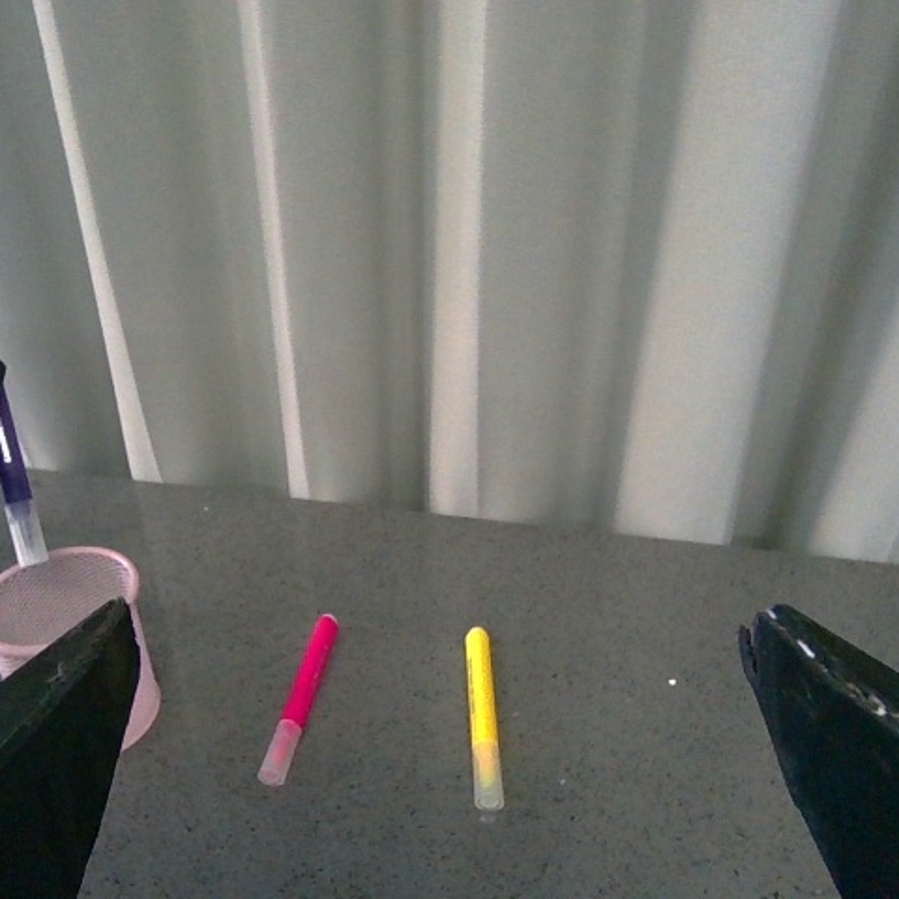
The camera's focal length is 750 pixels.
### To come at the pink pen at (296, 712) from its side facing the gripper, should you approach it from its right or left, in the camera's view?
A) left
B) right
B

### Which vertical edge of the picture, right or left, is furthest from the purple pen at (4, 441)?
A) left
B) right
B

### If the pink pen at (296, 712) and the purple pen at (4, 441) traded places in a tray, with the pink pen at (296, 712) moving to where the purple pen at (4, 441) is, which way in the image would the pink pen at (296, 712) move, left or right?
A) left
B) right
A

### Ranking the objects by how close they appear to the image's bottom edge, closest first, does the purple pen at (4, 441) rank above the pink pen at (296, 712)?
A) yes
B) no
B

